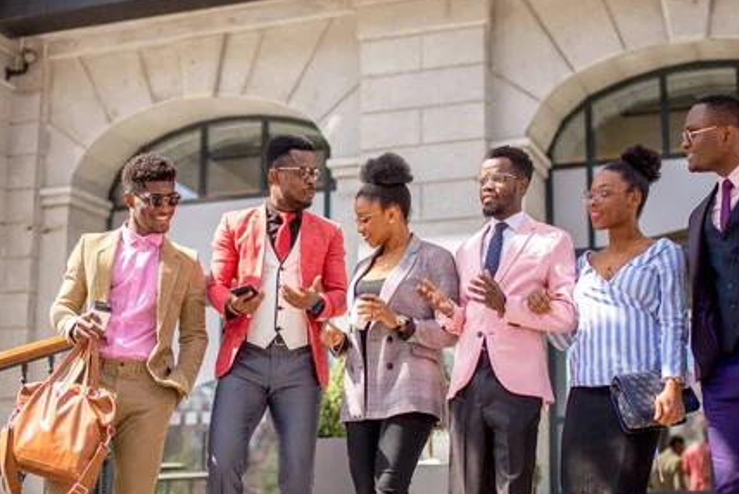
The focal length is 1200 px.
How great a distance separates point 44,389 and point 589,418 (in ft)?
7.15

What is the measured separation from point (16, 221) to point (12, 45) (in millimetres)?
1509

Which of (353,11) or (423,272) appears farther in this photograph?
(353,11)

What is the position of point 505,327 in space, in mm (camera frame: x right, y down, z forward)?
(539, 319, 4773)

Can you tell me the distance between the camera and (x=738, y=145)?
4522 millimetres

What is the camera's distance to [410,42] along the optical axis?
29.6 ft

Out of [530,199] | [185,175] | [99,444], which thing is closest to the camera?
[99,444]

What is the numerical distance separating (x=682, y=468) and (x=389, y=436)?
7.07 metres

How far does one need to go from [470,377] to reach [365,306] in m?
0.51

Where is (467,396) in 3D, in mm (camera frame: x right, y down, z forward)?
(388, 594, 4769)

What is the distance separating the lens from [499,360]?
4707 mm

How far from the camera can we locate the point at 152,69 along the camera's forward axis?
33.1ft

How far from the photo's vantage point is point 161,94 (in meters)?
10.0

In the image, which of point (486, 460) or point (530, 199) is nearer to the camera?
point (486, 460)

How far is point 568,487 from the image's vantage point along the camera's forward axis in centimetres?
472

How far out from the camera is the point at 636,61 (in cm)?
891

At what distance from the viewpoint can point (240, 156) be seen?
10.4 metres

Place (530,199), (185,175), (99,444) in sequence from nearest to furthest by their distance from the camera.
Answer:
(99,444) < (530,199) < (185,175)

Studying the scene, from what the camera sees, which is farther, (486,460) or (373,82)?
(373,82)

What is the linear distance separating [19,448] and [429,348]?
1671mm

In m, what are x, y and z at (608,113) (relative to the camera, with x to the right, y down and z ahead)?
(1.84, -1.03, 9.27)

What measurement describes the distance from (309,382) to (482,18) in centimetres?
449

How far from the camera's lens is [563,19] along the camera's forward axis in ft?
29.3
